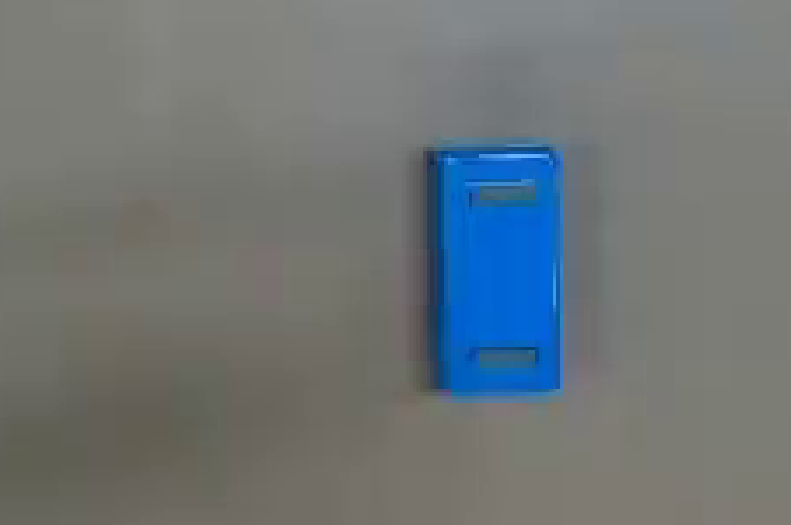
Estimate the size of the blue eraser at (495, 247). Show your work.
True size: about 10.8 cm
Opposite edges: (494, 147), (498, 392)
Size in the image = sqrt((498 - 494)^2 + (392 - 147)^2) = 245 px
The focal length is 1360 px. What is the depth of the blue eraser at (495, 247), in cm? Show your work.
Depth = focal length * true size / size in the image = 1360 * 10.8 / 245 = 60.0 cm
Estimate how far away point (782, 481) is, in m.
0.63
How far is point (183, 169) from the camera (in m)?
0.60
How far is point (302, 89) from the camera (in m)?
0.60
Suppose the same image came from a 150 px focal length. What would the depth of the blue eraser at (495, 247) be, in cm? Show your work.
Depth = focal length * true size / size in the image = 150 * 10.8 / 245 = 6.6 cm
